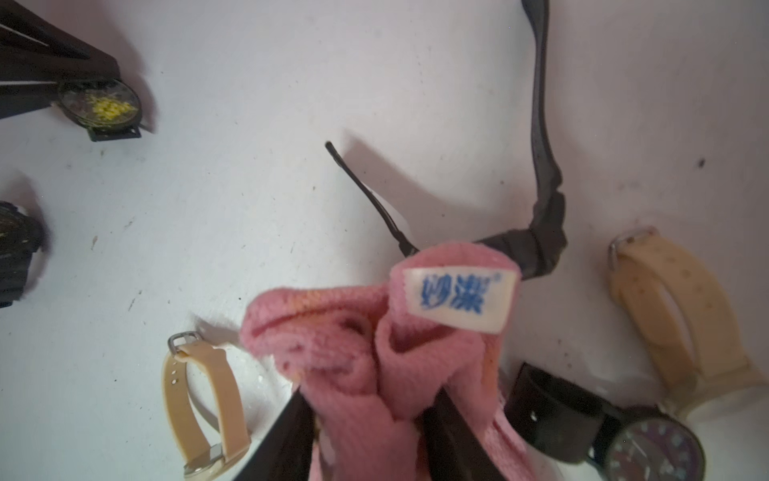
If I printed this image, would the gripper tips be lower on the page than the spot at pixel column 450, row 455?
No
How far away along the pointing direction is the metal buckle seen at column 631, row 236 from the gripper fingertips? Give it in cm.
3.9 cm
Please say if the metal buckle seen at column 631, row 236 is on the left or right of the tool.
Right
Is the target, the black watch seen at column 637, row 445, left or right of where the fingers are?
Right
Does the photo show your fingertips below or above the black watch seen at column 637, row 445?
Above
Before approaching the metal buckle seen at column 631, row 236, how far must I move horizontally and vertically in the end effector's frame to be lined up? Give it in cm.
10.7 cm right, 3.9 cm up
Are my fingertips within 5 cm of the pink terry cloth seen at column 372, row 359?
Yes
